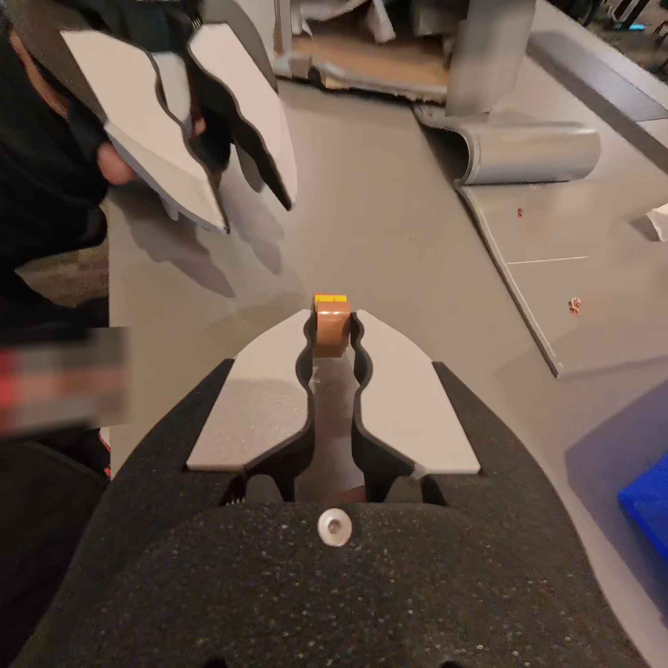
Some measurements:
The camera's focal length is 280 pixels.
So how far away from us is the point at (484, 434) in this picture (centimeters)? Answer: 7.2 cm
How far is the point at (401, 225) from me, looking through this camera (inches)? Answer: 9.5 in
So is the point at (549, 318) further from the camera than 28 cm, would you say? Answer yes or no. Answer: no
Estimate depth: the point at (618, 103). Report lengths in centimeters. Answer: 38.4 cm
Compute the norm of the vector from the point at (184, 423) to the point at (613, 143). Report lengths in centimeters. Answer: 52.1 cm
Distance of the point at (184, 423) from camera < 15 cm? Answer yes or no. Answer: yes
